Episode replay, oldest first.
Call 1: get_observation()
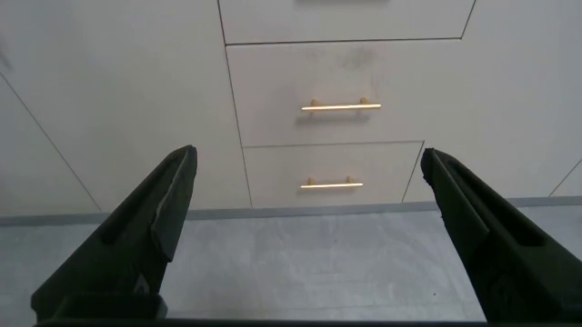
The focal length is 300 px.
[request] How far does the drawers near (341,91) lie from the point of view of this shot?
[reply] Approx. 0.591 meters.
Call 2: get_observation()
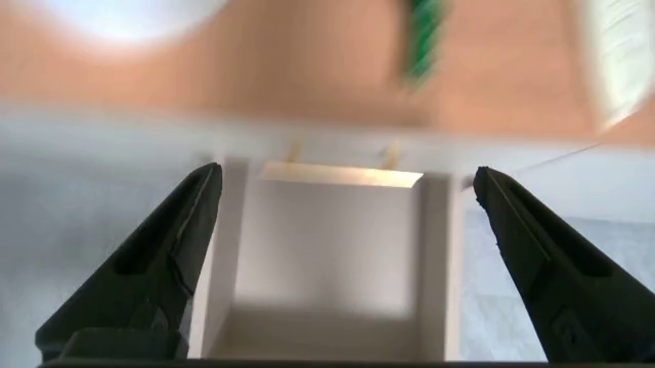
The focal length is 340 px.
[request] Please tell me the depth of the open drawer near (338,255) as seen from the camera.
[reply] Approx. 0.573 meters.
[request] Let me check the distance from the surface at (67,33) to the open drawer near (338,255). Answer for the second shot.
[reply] Approx. 0.461 meters.
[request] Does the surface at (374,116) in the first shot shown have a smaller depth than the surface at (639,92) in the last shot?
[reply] Nope.
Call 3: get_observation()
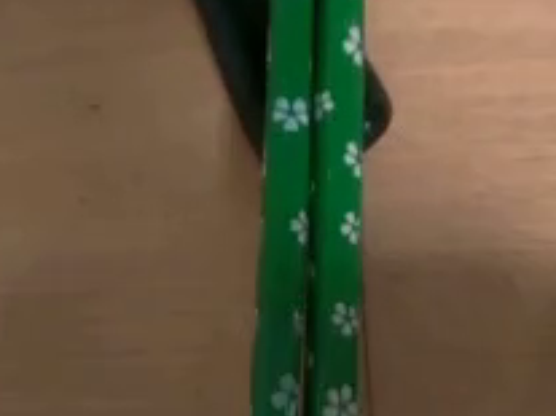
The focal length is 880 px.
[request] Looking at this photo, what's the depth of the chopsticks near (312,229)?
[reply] Approx. 0.133 meters.
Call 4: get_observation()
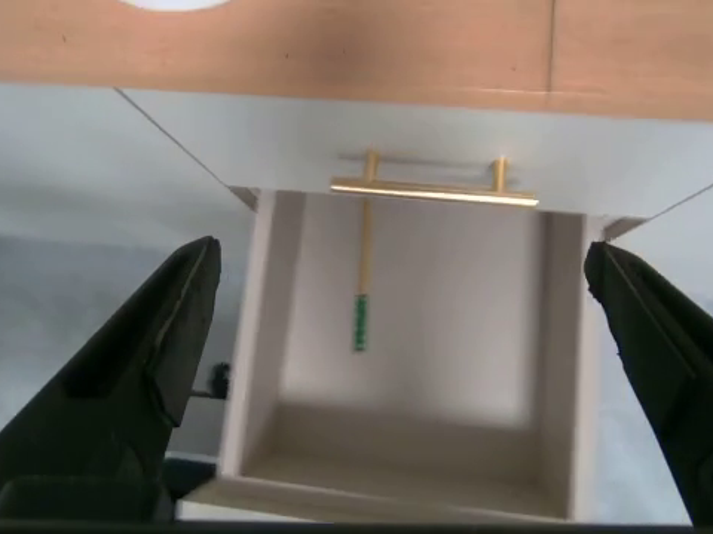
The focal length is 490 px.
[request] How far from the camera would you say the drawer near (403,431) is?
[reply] Approx. 0.584 meters.
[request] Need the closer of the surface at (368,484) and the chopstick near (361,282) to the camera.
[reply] The surface at (368,484).
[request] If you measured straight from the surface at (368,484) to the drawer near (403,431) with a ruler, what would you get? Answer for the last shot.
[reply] Approx. 0.095 meters.
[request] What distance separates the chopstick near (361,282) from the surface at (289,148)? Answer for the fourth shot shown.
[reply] Approx. 0.290 meters.
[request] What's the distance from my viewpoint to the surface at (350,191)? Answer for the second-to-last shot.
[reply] Approx. 0.133 meters.
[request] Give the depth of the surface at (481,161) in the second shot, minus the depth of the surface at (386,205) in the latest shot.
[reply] -0.313 meters.
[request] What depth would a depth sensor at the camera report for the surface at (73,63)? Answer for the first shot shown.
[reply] Approx. 0.513 meters.
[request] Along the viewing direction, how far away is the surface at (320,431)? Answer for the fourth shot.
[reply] Approx. 0.596 meters.
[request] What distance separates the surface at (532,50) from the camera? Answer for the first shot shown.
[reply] Approx. 0.559 meters.
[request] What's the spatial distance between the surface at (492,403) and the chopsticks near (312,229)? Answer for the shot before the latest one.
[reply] Approx. 0.041 meters.
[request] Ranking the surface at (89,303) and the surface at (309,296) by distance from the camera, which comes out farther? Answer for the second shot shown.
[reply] The surface at (309,296).
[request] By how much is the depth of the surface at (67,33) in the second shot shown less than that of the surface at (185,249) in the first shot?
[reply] 0.592 meters.
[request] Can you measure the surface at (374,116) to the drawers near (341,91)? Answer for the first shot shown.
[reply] Approx. 0.104 meters.
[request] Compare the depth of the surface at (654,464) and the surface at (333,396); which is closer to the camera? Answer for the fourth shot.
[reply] The surface at (333,396).
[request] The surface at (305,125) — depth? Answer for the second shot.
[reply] Approx. 0.204 meters.
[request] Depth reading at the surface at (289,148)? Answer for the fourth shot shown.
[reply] Approx. 0.340 meters.
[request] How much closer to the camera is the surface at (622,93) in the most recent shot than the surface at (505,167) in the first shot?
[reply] 0.578 meters.
